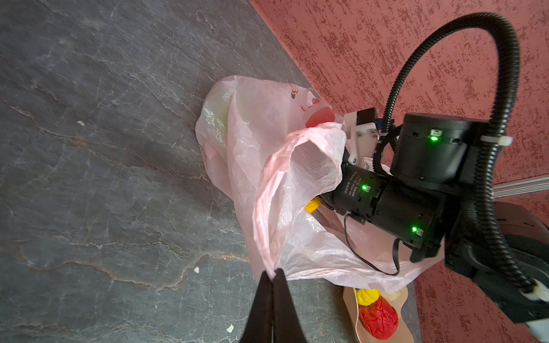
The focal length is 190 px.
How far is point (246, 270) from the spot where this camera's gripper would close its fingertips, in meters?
0.198

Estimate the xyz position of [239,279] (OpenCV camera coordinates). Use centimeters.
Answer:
(-4.5, 13.7, 26.0)

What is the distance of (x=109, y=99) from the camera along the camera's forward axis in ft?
0.718

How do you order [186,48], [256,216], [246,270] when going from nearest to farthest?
[256,216]
[246,270]
[186,48]

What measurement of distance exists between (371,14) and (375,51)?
0.277 ft

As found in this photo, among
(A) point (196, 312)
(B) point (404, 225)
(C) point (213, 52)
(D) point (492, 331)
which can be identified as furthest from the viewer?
(D) point (492, 331)

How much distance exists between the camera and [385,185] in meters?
0.214

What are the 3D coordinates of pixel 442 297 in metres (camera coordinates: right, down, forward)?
(0.599, 0.418, 0.678)

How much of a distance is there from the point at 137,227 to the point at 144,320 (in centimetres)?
8.3

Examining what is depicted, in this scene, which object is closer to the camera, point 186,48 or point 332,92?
point 186,48

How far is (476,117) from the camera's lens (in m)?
0.567

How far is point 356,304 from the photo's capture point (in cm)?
30.3

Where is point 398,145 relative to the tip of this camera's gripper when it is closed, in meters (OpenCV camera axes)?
(0.121, -0.073, 0.090)

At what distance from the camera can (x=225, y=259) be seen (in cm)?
25.6

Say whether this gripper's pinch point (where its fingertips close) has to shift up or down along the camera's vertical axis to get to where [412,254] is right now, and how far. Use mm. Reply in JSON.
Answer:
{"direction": "down", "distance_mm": 27}

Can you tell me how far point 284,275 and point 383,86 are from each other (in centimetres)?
64.8

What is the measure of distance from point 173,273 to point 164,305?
0.093 ft

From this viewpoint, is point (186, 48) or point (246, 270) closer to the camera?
point (246, 270)

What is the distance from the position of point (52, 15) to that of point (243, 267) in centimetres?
34.8

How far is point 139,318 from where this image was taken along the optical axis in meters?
0.182

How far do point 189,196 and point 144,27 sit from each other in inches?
9.24

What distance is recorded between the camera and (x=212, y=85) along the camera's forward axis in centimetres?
32.8

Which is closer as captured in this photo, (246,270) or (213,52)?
(246,270)

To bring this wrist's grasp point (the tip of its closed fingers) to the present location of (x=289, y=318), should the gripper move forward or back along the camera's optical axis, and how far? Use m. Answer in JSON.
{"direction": "back", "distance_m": 0.028}

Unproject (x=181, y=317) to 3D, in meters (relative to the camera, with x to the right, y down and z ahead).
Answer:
(-0.096, 0.147, 0.205)

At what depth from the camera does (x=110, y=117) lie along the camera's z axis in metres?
0.214

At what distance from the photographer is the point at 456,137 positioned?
15.0 cm
